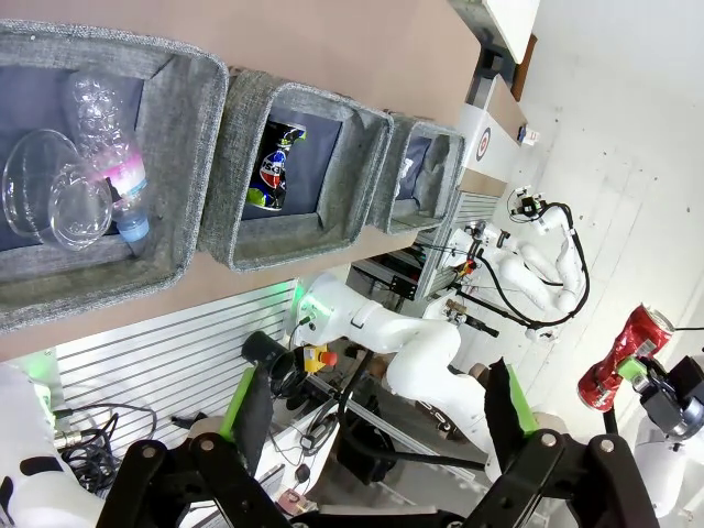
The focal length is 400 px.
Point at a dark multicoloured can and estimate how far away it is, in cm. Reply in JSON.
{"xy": [267, 184], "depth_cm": 47.2}
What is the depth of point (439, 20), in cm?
69.4
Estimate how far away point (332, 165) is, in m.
0.626
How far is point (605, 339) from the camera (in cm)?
303.7
